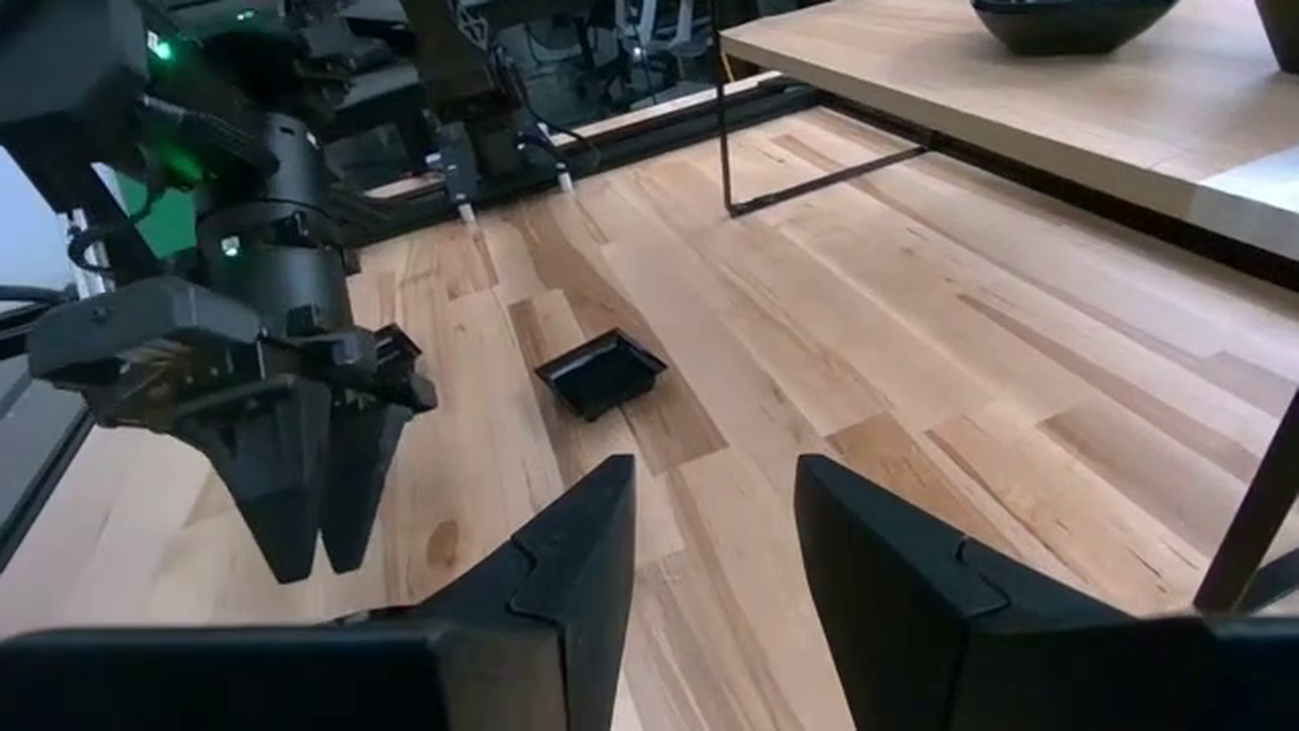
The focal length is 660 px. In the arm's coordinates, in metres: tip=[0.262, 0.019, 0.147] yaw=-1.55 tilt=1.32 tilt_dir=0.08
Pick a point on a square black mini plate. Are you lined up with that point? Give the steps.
Square black mini plate: pixel (601, 374)
Spot straight below the gripper: below the picture
Gap right in the picture ~ -0.084 m
Gap up in the picture ~ 0.243 m
Picture right, in the arm's axes = (cos(yaw), sin(yaw)) = (cos(-1.55), sin(-1.55)) = (0.021, -1.000)
Picture up, in the arm's axes = (-sin(yaw), cos(yaw)) = (1.000, 0.021)
Move = gap right * picture right + gap up * picture up = -0.084 * (0.021, -1.000) + 0.243 * (1.000, 0.021) = (0.241, 0.089) m
Target = tip + move = (0.262, 0.019) + (0.241, 0.089) = (0.503, 0.108) m
Length of the move = sqrt(0.241**2 + 0.089**2) = 0.257 m
Lined up (within 0.02 m)? 0.257 >= 0.02, so no
